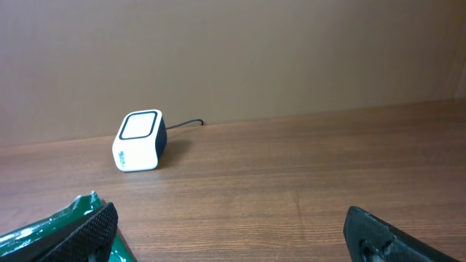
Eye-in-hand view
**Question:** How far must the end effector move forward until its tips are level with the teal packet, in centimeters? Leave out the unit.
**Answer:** 16.7

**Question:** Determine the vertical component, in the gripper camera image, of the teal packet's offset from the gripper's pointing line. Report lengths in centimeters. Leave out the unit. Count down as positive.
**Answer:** 20.8

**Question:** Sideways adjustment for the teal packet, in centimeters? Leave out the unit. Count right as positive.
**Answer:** -30.2

